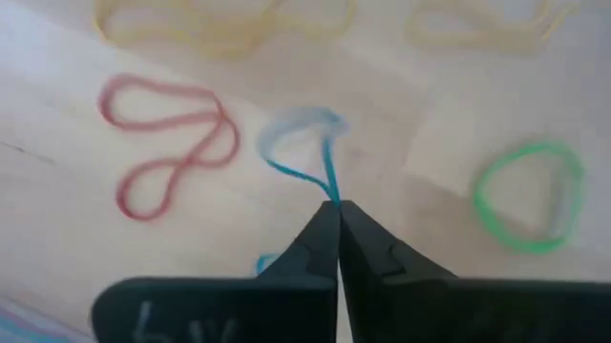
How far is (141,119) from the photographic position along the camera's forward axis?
17.0cm

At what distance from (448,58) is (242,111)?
121mm

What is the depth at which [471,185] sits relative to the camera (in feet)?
0.556

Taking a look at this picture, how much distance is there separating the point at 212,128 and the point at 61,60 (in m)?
0.094

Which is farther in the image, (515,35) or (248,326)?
(515,35)

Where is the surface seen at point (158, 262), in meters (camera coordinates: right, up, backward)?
(-0.077, -0.048, -0.162)

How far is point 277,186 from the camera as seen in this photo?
0.168 m

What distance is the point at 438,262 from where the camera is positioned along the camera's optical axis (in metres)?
0.165

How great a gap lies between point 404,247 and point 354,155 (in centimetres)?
10.0

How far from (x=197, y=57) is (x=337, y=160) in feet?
0.321

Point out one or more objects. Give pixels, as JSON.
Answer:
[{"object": "red band", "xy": [178, 163]}, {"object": "thin blue rubber band", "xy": [305, 151]}, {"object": "green band", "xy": [527, 194]}]

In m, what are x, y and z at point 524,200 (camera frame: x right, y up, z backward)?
(0.120, -0.016, -0.169)

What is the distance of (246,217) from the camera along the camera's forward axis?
16.6cm

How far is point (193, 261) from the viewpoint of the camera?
0.533ft

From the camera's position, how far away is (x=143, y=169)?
0.549 ft

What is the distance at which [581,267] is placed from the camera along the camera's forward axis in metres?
0.166

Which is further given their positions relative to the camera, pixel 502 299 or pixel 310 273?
pixel 310 273
